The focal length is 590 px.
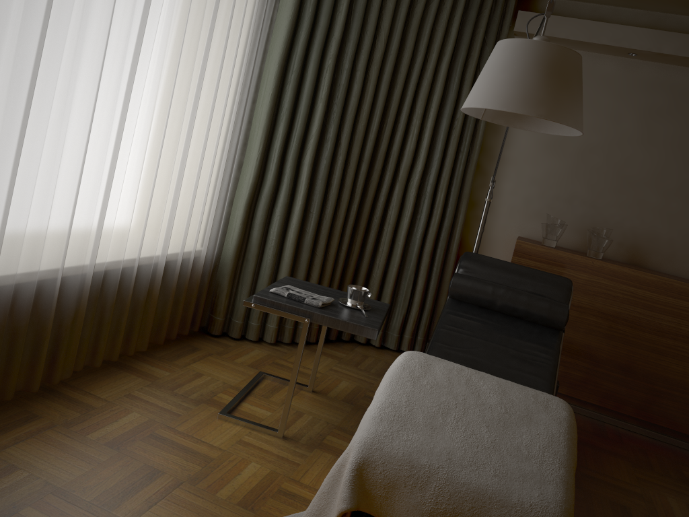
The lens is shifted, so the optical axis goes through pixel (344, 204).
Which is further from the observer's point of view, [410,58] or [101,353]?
[410,58]

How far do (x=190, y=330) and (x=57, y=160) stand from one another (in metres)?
1.56

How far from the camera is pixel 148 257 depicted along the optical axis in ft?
8.74

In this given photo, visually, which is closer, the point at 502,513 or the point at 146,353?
the point at 502,513

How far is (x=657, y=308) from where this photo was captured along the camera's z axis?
3330 mm

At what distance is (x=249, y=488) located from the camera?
1.96m

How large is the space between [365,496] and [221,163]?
73.3 inches

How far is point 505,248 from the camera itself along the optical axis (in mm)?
4013

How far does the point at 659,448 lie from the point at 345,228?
209cm

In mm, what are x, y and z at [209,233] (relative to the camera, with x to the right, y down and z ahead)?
(-700, 150, 3084)

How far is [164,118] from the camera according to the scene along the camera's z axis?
2520 millimetres

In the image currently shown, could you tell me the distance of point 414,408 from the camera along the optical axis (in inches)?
71.7

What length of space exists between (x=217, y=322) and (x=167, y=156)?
3.55 feet

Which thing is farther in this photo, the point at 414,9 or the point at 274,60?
the point at 414,9

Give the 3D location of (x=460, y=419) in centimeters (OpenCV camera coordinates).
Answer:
(35, 65, 180)

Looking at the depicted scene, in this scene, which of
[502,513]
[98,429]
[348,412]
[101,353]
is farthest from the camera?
[348,412]

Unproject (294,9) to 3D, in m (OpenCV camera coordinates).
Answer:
(-0.26, -1.03, 3.14)

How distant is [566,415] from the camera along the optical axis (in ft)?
6.17

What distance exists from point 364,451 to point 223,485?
57 centimetres

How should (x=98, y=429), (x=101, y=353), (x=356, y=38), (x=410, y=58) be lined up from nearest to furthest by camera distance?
1. (x=98, y=429)
2. (x=101, y=353)
3. (x=356, y=38)
4. (x=410, y=58)

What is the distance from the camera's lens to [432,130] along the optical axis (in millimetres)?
3680

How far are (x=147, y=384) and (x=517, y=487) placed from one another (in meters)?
1.61

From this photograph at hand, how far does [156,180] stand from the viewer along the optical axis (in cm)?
263
